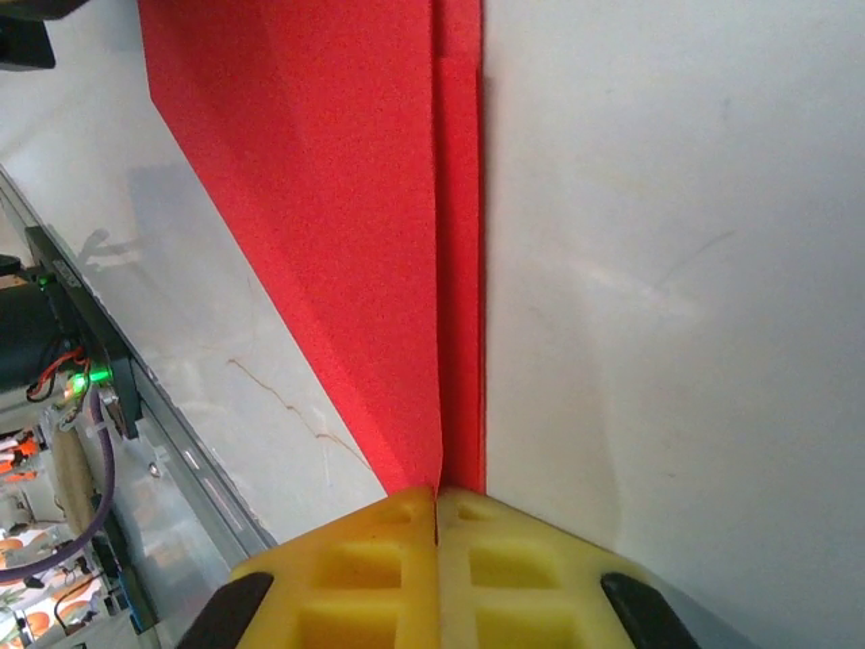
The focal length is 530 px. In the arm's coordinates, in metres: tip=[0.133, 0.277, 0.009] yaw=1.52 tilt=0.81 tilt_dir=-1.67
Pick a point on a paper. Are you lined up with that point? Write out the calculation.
Paper: at (338, 203)
Where the gripper would land, going straight down: (443, 510)
Gap right in the picture ≈ -0.025 m
Gap up in the picture ≈ 0.051 m
Picture right, in the arm's axes = (cos(yaw), sin(yaw)) = (cos(1.52), sin(1.52)) = (0.051, 0.999)
Picture up, in the arm's axes = (-sin(yaw), cos(yaw)) = (-0.999, 0.051)
Move = gap right × picture right + gap up × picture up = -0.025 × (0.051, 0.999) + 0.051 × (-0.999, 0.051) = (-0.052, -0.022) m
Target = tip + move = (0.133, 0.277) + (-0.052, -0.022) = (0.081, 0.255) m
Length of the move = √((-0.052)² + (-0.022)²) = 0.056 m
Lined up (within 0.02 m)? 0.056 ≥ 0.02, so no
